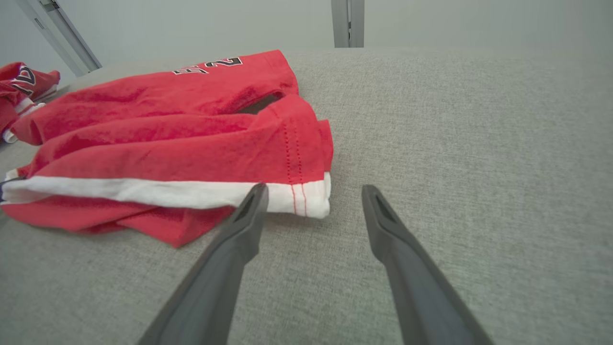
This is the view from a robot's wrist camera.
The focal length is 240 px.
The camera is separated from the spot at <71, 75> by 801 millimetres.
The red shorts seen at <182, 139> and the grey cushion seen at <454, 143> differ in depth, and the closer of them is the red shorts.
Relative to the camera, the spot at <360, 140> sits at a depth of 168 millimetres.
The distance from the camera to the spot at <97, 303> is 124 millimetres.
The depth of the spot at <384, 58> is 265 millimetres.
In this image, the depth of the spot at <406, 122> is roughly 175 millimetres.
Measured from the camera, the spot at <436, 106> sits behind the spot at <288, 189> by 70 millimetres.
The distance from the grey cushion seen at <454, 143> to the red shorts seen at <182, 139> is 165 millimetres.
